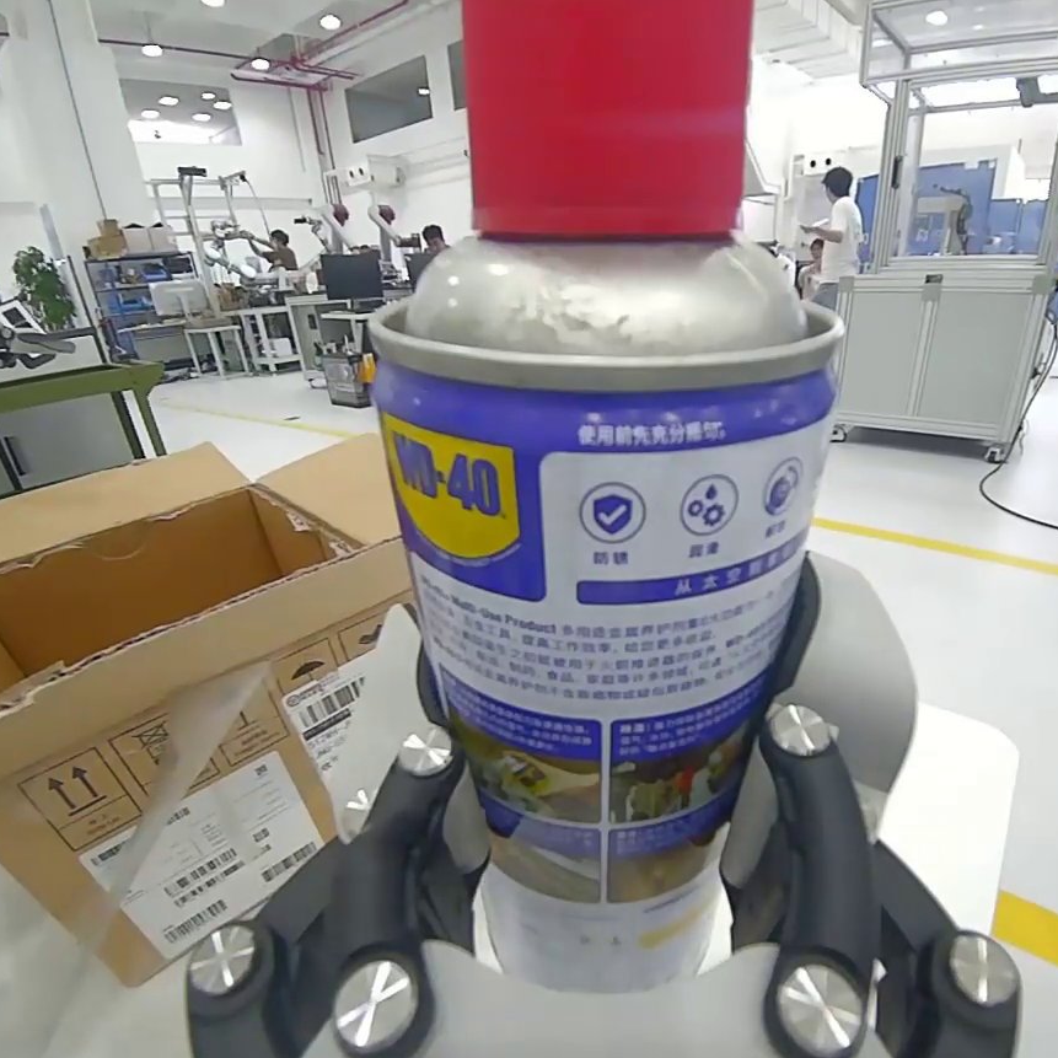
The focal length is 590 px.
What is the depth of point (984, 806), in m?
0.377
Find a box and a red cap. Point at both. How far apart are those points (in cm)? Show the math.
Box: at (148, 567), depth ~ 50.6 cm
Red cap: at (607, 94), depth ~ 5.7 cm
Offset in the image plane ~ 40.7 cm
Depth offset = 50.6 - 5.7 = 44.9 cm
Distance = sqrt(offset in the image plane**2 + depth offset**2) = sqrt(40.7**2 + 44.9**2) = 60.6 cm
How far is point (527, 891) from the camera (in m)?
0.105
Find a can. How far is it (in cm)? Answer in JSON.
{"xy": [607, 427], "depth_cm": 6.0}
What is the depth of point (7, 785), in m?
0.242
